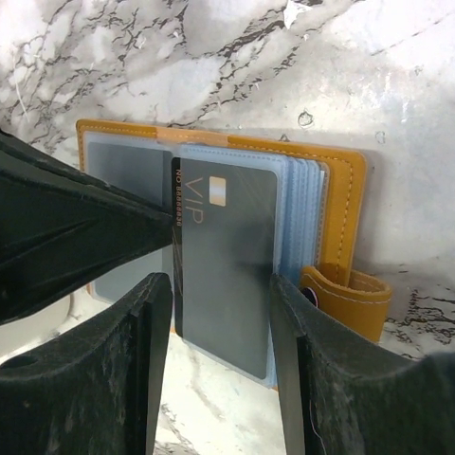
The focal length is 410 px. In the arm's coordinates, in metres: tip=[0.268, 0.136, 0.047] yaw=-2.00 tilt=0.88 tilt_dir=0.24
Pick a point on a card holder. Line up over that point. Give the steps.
Card holder: at (354, 294)
Going straight down, the gripper lands at: (242, 271)
Error right in the picture ≈ 0.046 m
Error up in the picture ≈ 0.001 m
Picture right, in the arm's axes = (cos(yaw), sin(yaw)) = (cos(-2.00), sin(-2.00)) = (-0.416, -0.909)
Picture up, in the arm's axes = (-sin(yaw), cos(yaw)) = (0.909, -0.416)
Move = error right * picture right + error up * picture up = 0.046 * (-0.416, -0.909) + 0.001 * (0.909, -0.416) = (-0.018, -0.042) m
Goal = tip + move = (0.268, 0.136) + (-0.018, -0.042) = (0.250, 0.094) m
Distance to move = sqrt((-0.018)^2 + (-0.042)^2) = 0.046 m
Already lined up (within 0.02 m)? 0.046 >= 0.02, so no
